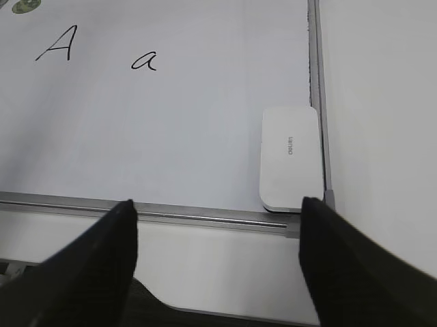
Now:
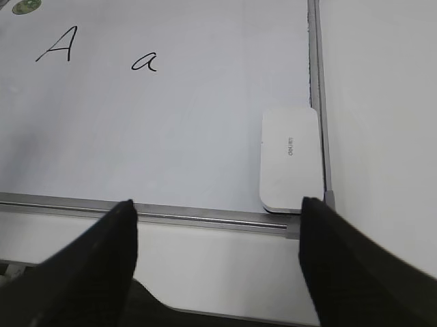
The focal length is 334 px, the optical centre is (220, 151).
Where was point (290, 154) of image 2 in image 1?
[290, 153]
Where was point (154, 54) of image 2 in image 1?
[154, 53]
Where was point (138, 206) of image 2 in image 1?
[138, 205]
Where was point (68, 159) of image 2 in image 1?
[68, 158]
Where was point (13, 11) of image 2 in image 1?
[13, 11]
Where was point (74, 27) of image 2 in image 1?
[74, 26]
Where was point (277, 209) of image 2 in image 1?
[277, 208]
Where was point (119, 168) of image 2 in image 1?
[118, 167]
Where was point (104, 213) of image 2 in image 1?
[104, 212]
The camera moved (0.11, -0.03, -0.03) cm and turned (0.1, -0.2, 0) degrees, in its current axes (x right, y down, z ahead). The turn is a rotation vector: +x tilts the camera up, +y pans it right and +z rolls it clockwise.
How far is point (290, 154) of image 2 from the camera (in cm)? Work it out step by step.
In image 1: (290, 153)
Lens distortion: small
Without the rotation = (290, 153) rotated by (-0.1, 0.2, 0) degrees = (291, 154)
Disparity in x = 291 − 290 = 1 px, too small to triangulate
Depth ≈ 35.2 cm
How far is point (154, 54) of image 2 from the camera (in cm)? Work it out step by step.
In image 1: (154, 53)
Lens distortion: small
Without the rotation = (154, 53) rotated by (-0.1, 0.2, 0) degrees = (155, 54)
Disparity in x = 155 − 154 = 1 px, too small to triangulate
Depth ≈ 52.0 cm
